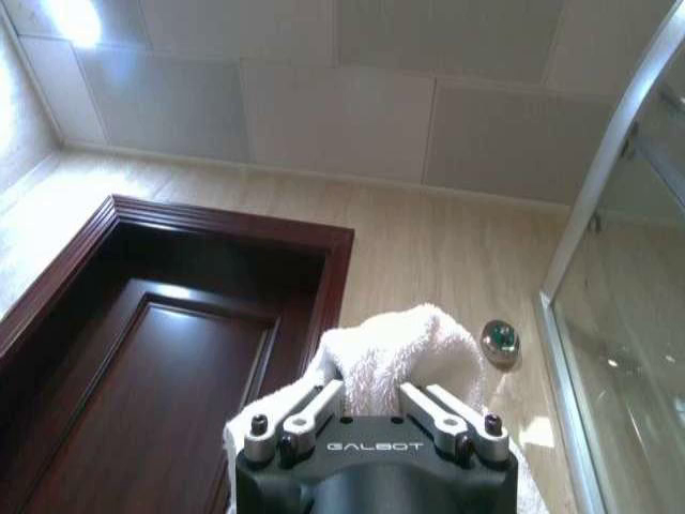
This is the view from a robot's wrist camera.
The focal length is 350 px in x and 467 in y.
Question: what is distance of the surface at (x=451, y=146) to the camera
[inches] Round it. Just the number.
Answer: 45

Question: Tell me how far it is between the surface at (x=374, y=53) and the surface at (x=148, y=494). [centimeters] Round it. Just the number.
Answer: 105

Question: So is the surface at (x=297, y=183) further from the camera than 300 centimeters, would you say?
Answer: No.

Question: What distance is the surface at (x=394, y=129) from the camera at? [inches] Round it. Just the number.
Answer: 45

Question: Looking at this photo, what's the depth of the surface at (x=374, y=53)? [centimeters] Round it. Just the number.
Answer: 104

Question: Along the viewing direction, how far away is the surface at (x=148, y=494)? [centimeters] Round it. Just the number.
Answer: 78

